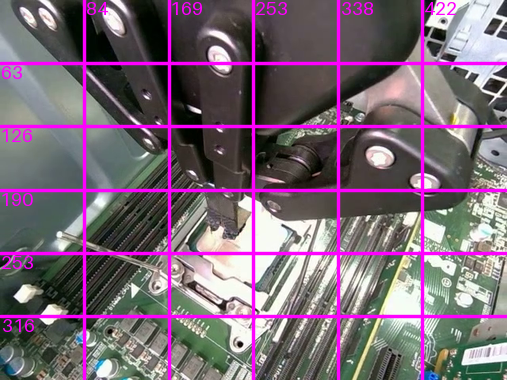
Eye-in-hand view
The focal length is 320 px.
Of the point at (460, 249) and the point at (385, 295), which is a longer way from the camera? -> the point at (460, 249)
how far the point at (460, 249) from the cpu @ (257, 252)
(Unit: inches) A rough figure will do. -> 5 in
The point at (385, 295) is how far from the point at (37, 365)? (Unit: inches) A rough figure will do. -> 7 in
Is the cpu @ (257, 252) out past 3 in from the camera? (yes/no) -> yes
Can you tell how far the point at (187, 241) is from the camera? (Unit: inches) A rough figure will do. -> 7 in
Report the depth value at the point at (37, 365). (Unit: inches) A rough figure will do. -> 6 in
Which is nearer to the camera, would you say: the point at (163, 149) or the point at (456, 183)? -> the point at (456, 183)
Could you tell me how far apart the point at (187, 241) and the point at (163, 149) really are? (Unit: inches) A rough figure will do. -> 3 in
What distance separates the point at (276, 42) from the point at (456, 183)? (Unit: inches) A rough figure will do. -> 2 in
